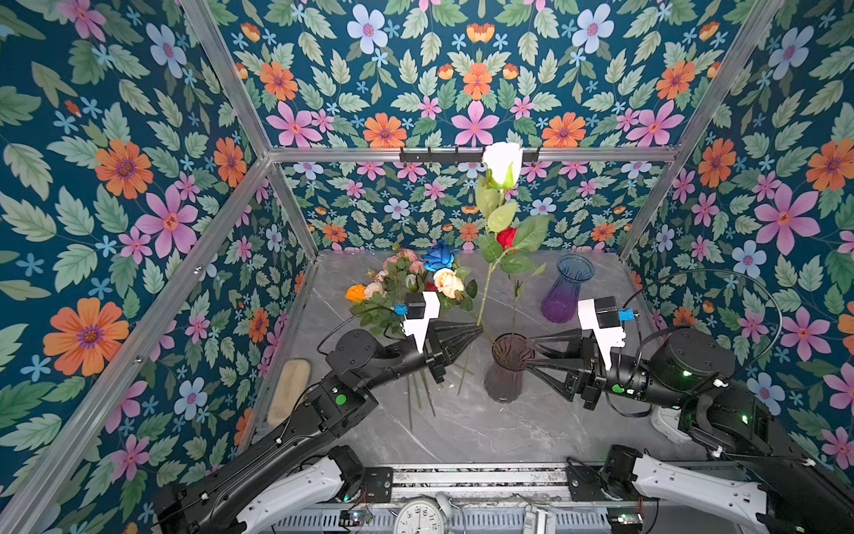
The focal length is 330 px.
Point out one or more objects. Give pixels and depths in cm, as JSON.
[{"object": "orange yellow artificial rose", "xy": [356, 293], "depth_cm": 105.0}, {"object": "dark pink ribbed glass vase", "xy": [512, 351], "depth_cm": 77.8}, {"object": "blue artificial flower", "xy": [441, 256], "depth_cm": 61.1}, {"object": "aluminium front mounting rail", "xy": [468, 476], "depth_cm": 78.1}]
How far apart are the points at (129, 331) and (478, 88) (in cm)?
88.8
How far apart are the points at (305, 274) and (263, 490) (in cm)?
88.1
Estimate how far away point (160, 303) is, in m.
0.605
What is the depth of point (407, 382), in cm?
90.7
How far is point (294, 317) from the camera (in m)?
1.099
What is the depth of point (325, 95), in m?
0.829
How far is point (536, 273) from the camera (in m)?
0.681
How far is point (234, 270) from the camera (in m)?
0.845
